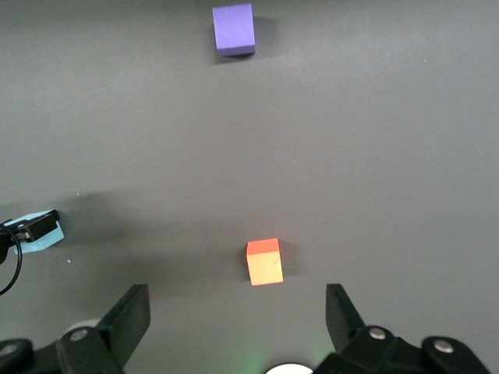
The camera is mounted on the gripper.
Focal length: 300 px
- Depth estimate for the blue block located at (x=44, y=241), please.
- About 0.568m.
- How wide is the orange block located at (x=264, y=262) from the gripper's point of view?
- About 0.062m.
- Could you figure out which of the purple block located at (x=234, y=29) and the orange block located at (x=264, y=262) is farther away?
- The orange block.
